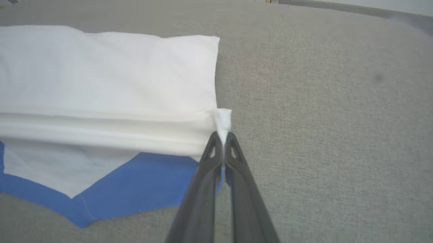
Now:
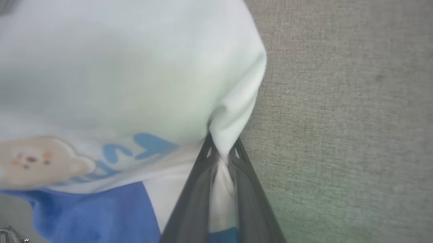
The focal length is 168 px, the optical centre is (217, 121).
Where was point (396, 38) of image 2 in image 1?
[243, 91]
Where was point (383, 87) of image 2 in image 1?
[234, 111]
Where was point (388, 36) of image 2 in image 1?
[240, 90]
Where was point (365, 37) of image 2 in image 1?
[231, 89]
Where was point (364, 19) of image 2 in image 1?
[232, 81]
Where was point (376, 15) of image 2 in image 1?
[237, 80]
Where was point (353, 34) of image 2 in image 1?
[226, 87]
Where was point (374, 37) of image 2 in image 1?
[234, 90]
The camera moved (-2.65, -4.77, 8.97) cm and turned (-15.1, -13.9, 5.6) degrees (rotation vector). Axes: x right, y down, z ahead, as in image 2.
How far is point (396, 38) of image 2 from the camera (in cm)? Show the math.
Match in image 1: (243, 91)
Lens distortion: too large to triangulate
Estimated depth ≈ 8.9 cm
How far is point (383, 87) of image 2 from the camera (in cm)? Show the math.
Match in image 1: (234, 111)
Lens distortion: too large to triangulate
Estimated depth ≈ 8.7 cm
